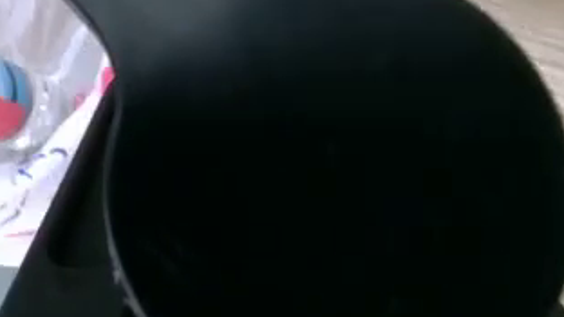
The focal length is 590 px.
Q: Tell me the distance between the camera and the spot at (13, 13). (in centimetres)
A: about 40.6 cm
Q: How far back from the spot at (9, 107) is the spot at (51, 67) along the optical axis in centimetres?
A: about 5.6 cm
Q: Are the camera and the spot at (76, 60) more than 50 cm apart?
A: nope
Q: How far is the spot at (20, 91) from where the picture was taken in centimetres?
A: about 34.9 cm
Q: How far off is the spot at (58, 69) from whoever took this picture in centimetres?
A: about 39.2 cm
